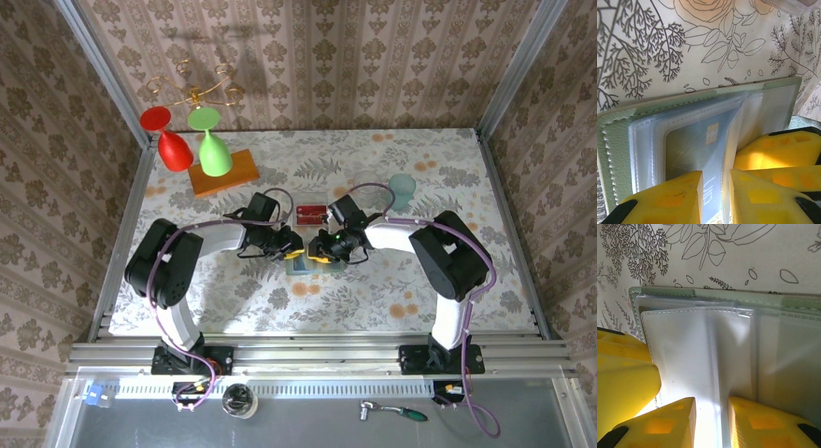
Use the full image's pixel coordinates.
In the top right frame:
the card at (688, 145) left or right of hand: Left
